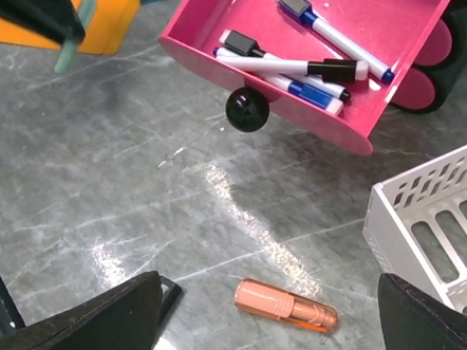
- Lateral shift needed to align the end effector with the white marker near column 235, row 40? Answer in centimeters.
= 3.1 to the left
- How far does the hand have to reach forward to get level with the white marker near column 235, row 40? Answer in centimeters.
= 22.2
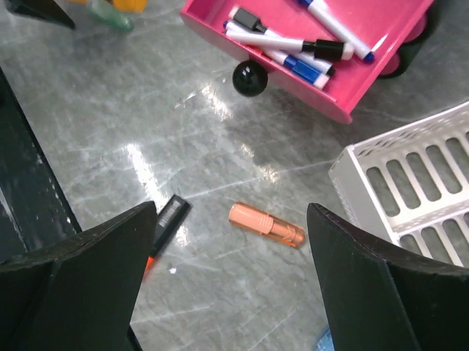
- Lateral shift needed to align the end effector with the blue-and-white marker near column 308, row 73? Answer in centimeters.
= 6.2 to the right
- How far does the hand have to reach forward to get level with the white marker near column 319, row 12? Answer in centimeters.
= 17.8
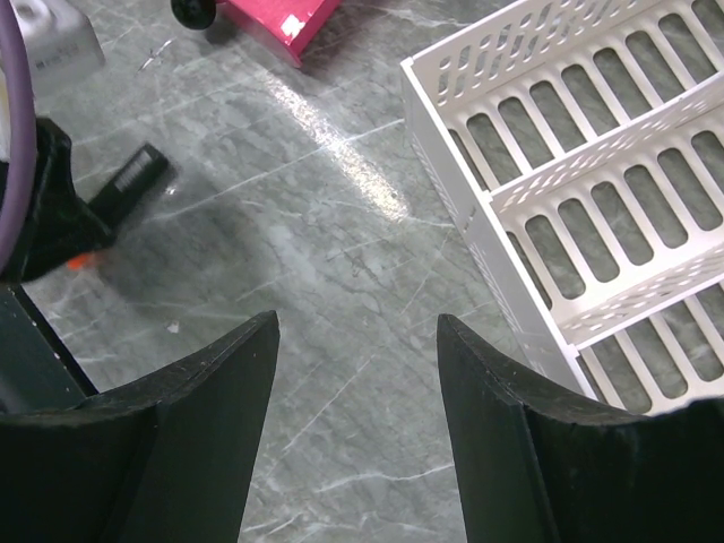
- Lateral shift needed to align the end effector with the slotted rack near column 491, row 50? Answer in centimeters.
= 7.2 to the right
- How far does the hand have to reach forward to get level with the slotted rack near column 491, row 50? Answer in centimeters.
= 17.4
